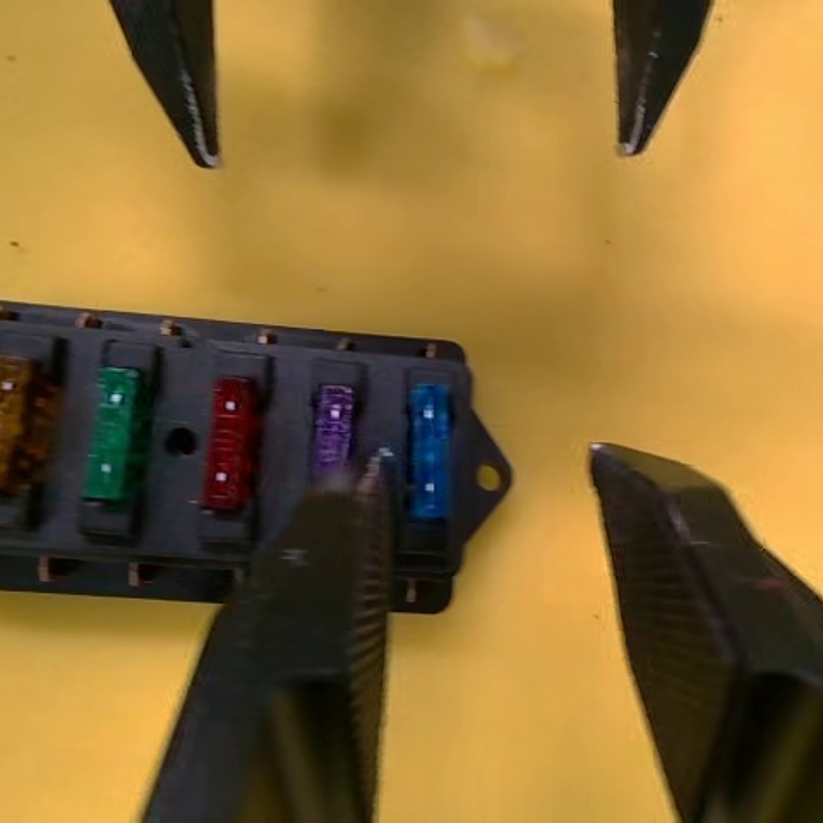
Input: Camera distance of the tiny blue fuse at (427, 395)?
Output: 11.3cm
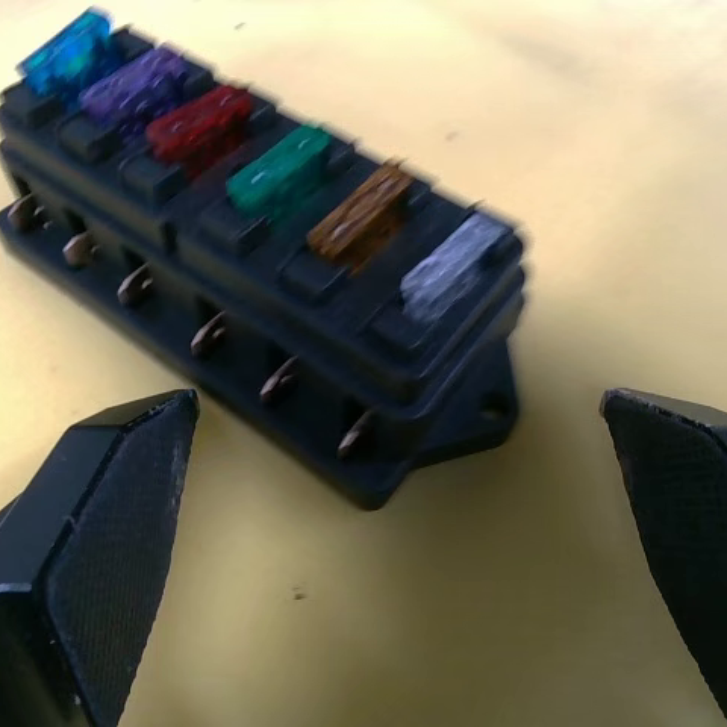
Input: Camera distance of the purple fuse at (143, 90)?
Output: 10.6cm
